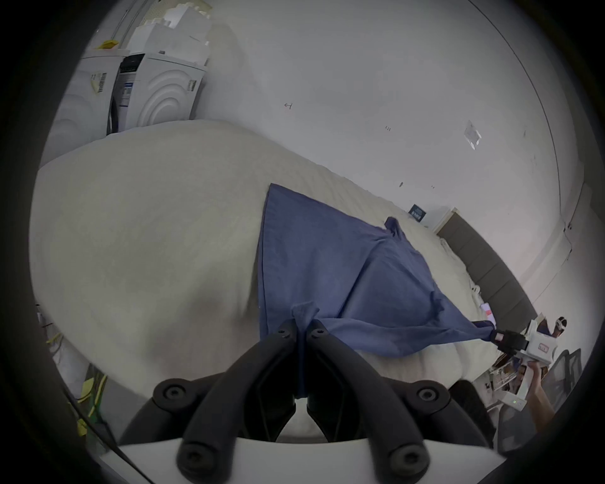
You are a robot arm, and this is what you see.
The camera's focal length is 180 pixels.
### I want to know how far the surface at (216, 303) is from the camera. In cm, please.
About 18.8cm

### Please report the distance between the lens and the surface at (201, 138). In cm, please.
About 52.4cm

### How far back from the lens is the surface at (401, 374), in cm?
About 21.3cm

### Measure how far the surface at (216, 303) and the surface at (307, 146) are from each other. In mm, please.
About 1156mm

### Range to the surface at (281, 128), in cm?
About 101.8cm

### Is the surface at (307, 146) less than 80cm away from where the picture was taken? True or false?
False

